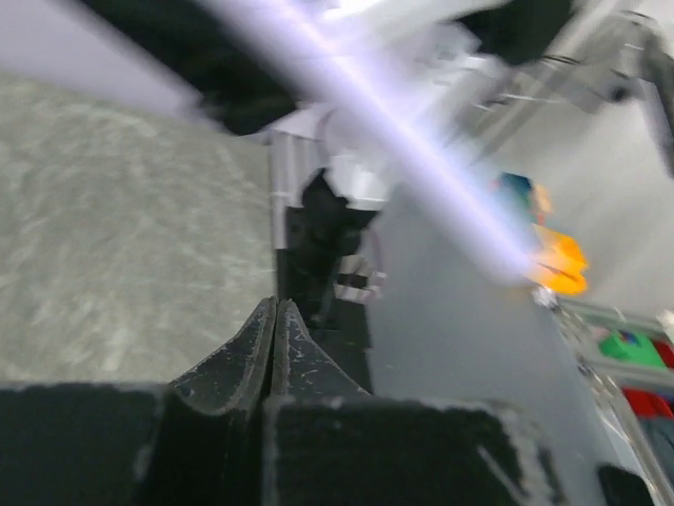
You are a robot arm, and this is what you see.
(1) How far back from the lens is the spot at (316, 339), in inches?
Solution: 21.6
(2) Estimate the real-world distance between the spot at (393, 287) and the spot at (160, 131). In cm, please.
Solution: 41.9
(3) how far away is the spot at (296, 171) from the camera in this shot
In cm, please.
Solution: 74.7
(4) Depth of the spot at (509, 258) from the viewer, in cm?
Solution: 11.3
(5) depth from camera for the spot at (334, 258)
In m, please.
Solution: 0.558
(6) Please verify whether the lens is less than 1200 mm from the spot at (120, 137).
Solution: Yes
